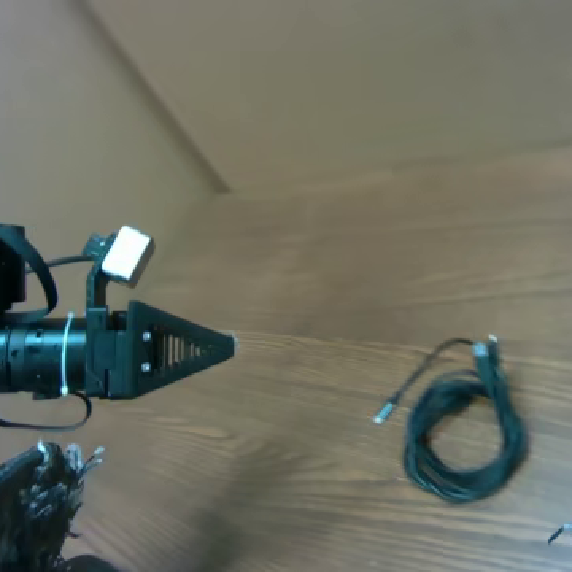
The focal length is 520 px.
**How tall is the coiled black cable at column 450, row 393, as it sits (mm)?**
55 mm.

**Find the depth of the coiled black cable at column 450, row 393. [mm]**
551 mm.

